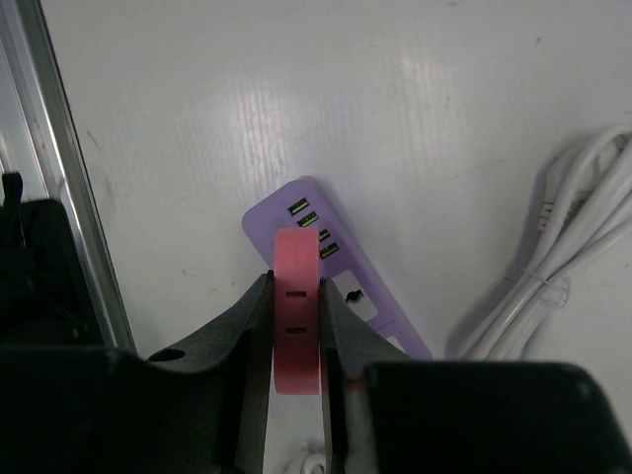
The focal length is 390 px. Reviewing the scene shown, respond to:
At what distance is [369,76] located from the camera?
233 millimetres

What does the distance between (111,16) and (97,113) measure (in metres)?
0.062

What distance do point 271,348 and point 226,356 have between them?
0.038ft

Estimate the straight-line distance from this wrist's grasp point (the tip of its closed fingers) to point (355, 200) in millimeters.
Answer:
114

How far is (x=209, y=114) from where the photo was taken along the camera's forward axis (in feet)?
0.822

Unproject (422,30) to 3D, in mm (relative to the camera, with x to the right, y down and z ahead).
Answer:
(63, -122, 223)

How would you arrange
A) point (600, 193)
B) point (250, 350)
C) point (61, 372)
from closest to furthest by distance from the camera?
point (61, 372), point (250, 350), point (600, 193)

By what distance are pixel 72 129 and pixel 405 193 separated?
23.1 cm

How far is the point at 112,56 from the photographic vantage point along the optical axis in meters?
0.251

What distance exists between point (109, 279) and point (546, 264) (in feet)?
0.964

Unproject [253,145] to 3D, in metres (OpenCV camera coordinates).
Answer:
(-0.040, -0.061, 0.251)

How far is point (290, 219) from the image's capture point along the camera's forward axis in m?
0.227

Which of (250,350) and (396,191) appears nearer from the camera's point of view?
(250,350)

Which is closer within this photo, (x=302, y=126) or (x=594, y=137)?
(x=594, y=137)

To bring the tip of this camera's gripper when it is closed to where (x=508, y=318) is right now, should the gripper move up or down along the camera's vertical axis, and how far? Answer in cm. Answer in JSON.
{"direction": "down", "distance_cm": 2.7}

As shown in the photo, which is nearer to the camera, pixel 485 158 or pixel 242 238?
pixel 485 158

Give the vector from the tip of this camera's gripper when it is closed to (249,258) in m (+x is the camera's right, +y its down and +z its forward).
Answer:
(-0.039, -0.005, 0.119)

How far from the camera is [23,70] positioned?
0.258 meters

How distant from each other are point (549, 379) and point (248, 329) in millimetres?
69

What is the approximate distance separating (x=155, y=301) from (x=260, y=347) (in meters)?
0.231

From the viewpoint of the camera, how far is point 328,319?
0.101 m

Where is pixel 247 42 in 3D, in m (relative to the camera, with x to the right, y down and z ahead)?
(-0.042, -0.122, 0.238)

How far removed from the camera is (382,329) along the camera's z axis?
234 mm

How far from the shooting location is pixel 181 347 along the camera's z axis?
0.078m

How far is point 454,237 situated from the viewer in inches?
9.70

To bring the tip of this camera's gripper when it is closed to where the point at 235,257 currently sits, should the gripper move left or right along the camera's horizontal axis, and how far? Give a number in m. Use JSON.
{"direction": "left", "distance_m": 0.049}

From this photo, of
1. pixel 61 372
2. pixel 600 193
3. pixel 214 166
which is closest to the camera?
pixel 61 372
